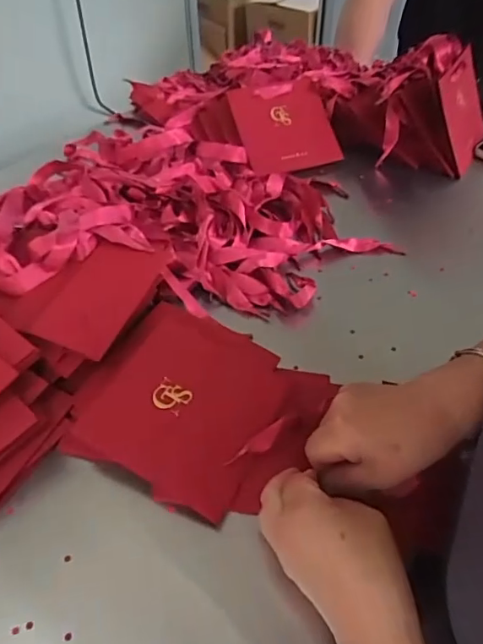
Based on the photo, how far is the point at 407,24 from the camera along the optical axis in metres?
1.23

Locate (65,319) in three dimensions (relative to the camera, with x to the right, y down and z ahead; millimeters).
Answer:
(-158, -3, 445)

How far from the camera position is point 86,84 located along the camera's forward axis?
1399 millimetres

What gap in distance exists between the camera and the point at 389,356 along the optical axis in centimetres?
80.3

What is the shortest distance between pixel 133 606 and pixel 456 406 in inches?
10.76

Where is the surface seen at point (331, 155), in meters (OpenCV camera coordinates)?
(0.132, -0.245, 0.728)

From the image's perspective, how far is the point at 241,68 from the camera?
0.82 metres

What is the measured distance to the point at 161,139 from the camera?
66.0 cm

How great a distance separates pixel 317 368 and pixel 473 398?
0.45 m

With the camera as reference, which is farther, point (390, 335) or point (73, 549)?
point (390, 335)

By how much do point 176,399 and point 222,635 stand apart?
180 mm

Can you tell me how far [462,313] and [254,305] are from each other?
16.32 inches

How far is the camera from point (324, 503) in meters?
0.32

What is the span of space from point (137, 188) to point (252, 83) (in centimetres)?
28.9

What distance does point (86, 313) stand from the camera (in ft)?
1.48

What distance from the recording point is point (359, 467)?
0.36 meters

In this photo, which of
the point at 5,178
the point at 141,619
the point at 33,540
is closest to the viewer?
the point at 141,619

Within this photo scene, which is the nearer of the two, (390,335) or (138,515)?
(138,515)

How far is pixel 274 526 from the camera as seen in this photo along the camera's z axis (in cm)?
32.8

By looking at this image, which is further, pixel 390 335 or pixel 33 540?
pixel 390 335

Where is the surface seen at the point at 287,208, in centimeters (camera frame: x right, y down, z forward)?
(6.0, -14.9, 65.1)

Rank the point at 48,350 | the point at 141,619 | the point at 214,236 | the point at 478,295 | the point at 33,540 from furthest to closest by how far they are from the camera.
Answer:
the point at 478,295, the point at 214,236, the point at 48,350, the point at 33,540, the point at 141,619

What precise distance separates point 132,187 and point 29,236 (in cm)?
13.2
